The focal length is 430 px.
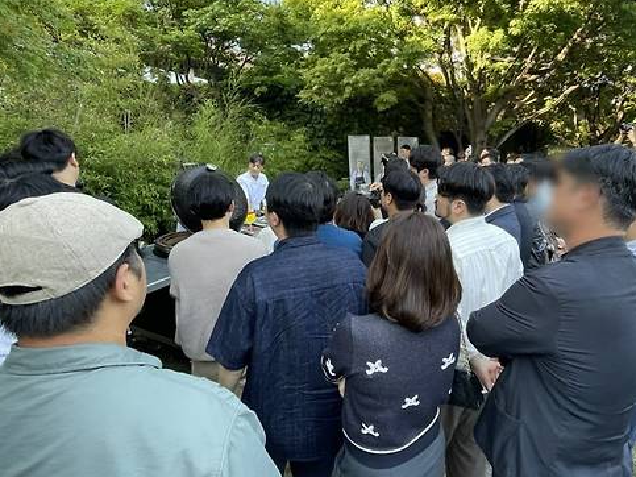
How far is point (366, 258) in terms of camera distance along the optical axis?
102 inches

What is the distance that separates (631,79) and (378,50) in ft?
30.3

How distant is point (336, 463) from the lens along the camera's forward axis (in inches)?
88.3

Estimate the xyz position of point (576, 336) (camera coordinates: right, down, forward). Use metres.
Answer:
(0.81, 0.31, 1.34)

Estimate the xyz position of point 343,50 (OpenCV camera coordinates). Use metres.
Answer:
(0.70, -5.18, 11.58)

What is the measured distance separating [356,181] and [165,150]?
6556 mm

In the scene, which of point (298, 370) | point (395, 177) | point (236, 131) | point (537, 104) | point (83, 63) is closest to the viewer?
point (298, 370)

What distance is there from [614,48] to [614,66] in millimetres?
1476

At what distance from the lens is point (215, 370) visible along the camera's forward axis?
2.43 metres

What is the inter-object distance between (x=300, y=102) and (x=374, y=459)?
46.4 ft

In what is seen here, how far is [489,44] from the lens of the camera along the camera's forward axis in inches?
395

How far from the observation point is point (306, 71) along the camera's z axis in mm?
11975

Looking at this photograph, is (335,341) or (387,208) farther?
(387,208)

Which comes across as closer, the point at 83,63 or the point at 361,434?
the point at 361,434

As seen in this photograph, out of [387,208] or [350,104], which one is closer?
[387,208]

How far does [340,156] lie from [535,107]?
23.1 feet

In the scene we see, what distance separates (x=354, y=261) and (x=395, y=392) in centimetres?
58

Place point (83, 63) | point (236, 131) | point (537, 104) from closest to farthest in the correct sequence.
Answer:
point (83, 63)
point (236, 131)
point (537, 104)

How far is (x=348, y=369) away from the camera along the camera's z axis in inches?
61.2

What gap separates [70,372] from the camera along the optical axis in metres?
0.79

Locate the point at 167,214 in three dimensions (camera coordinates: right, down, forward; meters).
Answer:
(-2.02, -0.34, 5.92)

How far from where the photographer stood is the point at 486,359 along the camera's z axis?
1.91 meters

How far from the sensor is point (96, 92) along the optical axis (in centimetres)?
683
